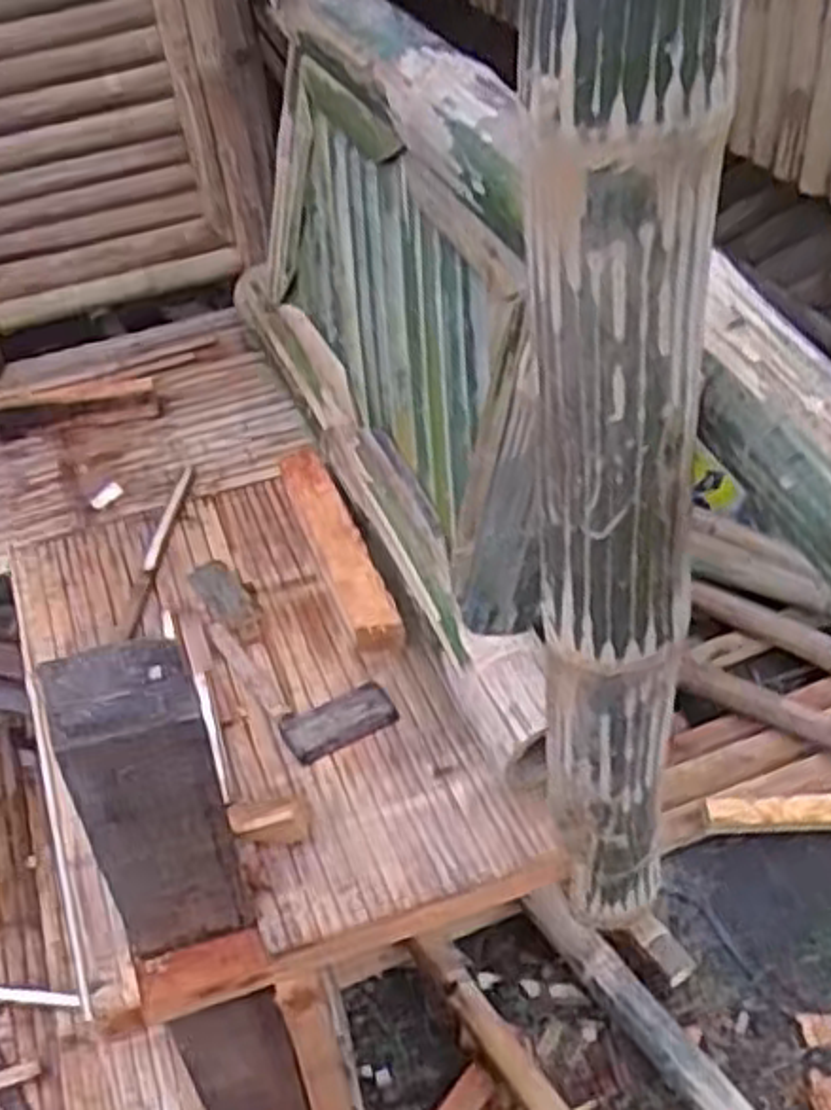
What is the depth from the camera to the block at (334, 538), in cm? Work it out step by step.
Edge pixels: (289, 454), (388, 649)
Physical size across the view ≈ 25.2 cm
Size in pixels = √((388 − 289)² + (649 − 454)²) = 219 px
Focal length ≈ 1130 px
Distance = focal length × physical size / size in pixels = 1130 × 25.2 / 219 = 130.0 cm
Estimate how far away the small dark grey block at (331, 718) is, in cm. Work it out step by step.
Edge pixels: (285, 745), (389, 695)
Physical size across the view ≈ 11.6 cm
Size in pixels = √((389 − 285)² + (745 − 695)²) = 115 px
Distance = focal length × physical size / size in pixels = 1130 × 11.6 / 115 = 114.0 cm
